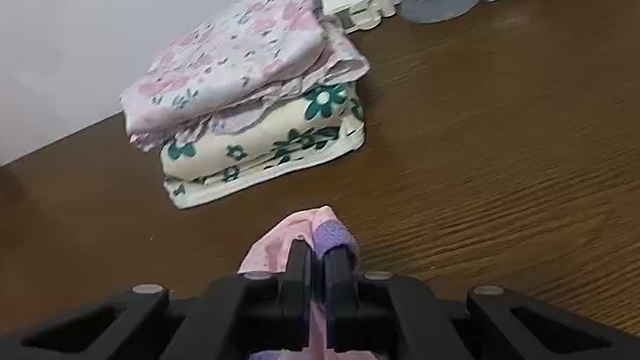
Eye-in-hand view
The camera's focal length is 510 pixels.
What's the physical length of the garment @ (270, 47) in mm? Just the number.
166

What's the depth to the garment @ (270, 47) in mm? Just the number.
344

